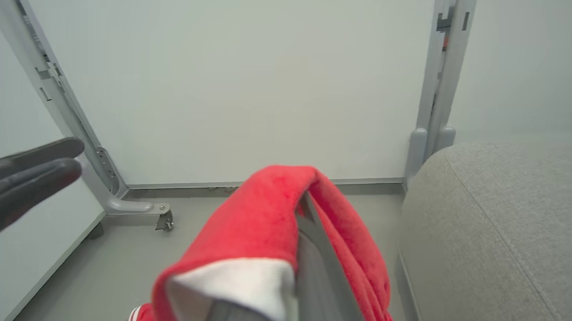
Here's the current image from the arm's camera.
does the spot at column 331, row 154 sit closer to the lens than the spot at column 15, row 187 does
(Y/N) N.
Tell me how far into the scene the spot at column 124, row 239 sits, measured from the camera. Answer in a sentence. I'd estimate 30.8 inches.
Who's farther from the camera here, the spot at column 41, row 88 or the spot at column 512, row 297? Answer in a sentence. The spot at column 41, row 88 sits farther back.
